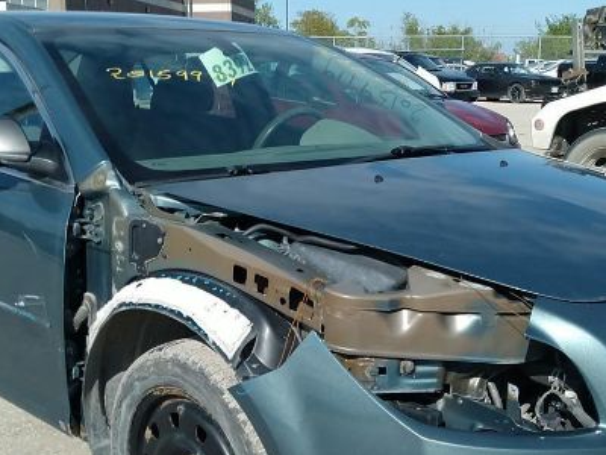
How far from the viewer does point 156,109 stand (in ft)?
10.8

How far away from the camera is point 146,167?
301cm

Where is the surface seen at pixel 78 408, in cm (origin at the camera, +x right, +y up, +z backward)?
(-74, -60, -311)

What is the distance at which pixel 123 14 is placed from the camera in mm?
4102

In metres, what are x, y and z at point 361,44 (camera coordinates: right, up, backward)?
(2.63, 8.17, -43.42)

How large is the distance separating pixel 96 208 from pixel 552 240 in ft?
4.48

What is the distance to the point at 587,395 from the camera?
220 centimetres

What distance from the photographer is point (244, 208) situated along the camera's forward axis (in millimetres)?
2699

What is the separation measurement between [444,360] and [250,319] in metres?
0.50

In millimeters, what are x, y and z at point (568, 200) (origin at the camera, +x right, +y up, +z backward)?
(819, 80, -2931)

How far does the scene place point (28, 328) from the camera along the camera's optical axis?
3.18m

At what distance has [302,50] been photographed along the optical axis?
420 centimetres

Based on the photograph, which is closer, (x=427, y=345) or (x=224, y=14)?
(x=427, y=345)

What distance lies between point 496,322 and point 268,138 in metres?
1.46

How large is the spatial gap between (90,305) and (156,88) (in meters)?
0.83

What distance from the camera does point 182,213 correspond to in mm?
2796

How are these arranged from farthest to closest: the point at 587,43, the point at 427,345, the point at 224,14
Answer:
the point at 224,14 > the point at 587,43 > the point at 427,345

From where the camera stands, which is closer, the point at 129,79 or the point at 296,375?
the point at 296,375

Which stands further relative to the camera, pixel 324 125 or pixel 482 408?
pixel 324 125

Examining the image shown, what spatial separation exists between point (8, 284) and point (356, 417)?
5.25 feet

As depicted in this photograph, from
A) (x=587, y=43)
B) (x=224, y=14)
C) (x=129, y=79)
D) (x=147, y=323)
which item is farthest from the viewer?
(x=224, y=14)

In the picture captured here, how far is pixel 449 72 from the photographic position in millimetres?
28120

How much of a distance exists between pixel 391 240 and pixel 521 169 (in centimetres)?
110
